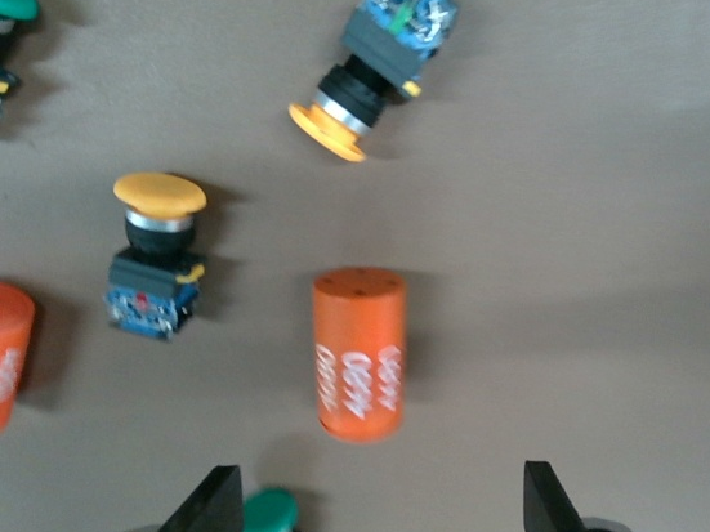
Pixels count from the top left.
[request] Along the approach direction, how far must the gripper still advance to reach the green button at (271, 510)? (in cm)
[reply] Depth-wise, along the approach, the green button at (271, 510) lies in front of the fingers by 13.4 cm.
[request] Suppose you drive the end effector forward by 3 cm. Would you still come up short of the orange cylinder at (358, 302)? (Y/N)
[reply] Y.
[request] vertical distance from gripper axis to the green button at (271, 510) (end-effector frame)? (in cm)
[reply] For the arm to point straight at the green button at (271, 510), its up/down shift in the gripper's own frame is 8.7 cm down.
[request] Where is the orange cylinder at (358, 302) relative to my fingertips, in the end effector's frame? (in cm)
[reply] The TCP reaches the orange cylinder at (358, 302) after a tool-frame translation of 1.6 cm left, 5.0 cm up and 6.8 cm forward.
